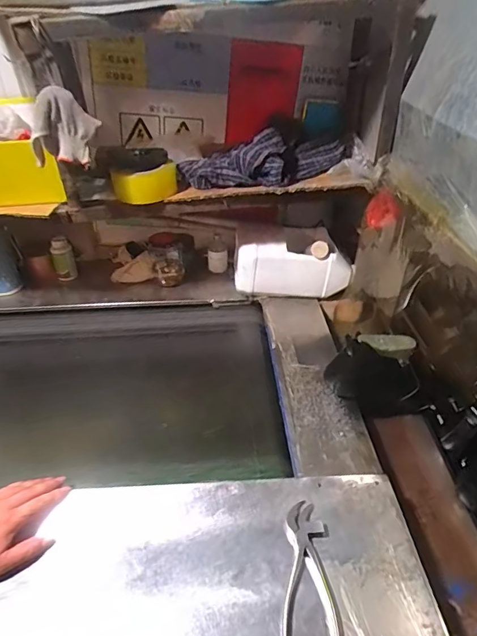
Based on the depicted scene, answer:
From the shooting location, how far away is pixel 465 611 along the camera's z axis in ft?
1.85

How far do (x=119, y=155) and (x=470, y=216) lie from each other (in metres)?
0.61

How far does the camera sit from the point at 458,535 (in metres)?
0.66

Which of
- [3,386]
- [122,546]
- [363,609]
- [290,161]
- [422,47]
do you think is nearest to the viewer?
[363,609]

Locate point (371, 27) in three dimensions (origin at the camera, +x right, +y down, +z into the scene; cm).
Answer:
(24.8, -54.1, 80.6)

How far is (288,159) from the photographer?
930 mm

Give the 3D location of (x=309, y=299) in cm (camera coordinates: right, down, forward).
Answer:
(16.6, -4.5, 101.8)

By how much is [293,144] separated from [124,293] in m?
0.51

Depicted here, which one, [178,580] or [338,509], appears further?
[338,509]

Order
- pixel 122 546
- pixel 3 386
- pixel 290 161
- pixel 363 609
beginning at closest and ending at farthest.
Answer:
pixel 363 609 → pixel 122 546 → pixel 3 386 → pixel 290 161

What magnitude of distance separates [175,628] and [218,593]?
6.0 centimetres

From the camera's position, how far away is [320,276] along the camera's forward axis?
99.1cm

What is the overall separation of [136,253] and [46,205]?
1.024 feet

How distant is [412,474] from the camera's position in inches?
28.35

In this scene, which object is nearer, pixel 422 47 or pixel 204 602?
pixel 204 602

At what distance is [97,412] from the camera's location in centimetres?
78.2

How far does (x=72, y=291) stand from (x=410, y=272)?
74.4cm

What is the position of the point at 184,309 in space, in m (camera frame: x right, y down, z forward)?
(-0.126, -0.019, 1.007)

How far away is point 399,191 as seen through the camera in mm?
770

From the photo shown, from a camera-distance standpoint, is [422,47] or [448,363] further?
[448,363]

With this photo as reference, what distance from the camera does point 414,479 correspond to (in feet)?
2.34

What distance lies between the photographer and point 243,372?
0.83m

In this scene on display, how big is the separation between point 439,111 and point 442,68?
0.08 metres
